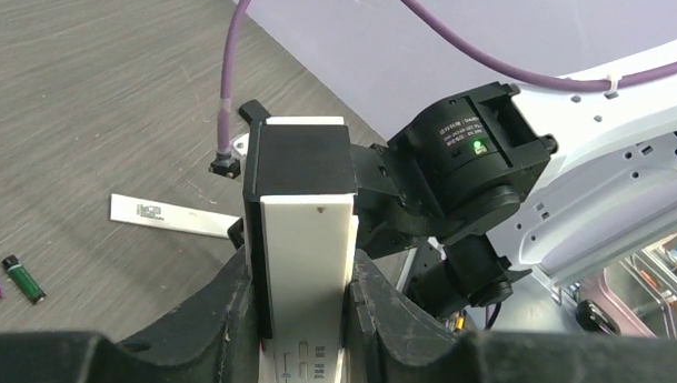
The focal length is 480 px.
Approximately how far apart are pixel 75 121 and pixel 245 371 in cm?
46.7

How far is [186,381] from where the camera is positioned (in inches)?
2.01

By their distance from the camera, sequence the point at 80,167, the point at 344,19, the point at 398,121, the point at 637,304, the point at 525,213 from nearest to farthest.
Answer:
the point at 80,167 < the point at 525,213 < the point at 344,19 < the point at 398,121 < the point at 637,304

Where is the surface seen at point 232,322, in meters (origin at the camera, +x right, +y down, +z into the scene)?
(-0.019, 0.024, 0.086)

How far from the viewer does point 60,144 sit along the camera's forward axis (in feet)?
1.465

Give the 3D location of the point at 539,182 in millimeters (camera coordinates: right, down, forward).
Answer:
(134, -6, 330)

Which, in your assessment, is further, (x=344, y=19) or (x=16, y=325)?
(x=344, y=19)

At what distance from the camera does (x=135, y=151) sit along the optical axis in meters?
0.498

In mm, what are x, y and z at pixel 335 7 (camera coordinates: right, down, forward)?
(-7, -300, 784)

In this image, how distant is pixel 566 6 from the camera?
0.697 m

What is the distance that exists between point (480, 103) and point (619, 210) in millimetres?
624

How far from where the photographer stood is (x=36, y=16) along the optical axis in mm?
522

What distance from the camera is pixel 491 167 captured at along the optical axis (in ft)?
0.976

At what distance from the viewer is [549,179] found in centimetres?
33.3

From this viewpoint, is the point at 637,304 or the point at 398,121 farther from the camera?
the point at 637,304

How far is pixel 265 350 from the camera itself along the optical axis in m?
0.128

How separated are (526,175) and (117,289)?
1.098ft

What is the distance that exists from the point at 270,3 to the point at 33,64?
42.7 centimetres

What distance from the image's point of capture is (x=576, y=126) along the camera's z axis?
1.031 feet

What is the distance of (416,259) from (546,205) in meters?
0.224

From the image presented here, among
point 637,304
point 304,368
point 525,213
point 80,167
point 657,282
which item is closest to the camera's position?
point 304,368

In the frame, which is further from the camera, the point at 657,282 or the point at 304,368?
the point at 657,282

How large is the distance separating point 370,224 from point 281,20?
0.607 metres
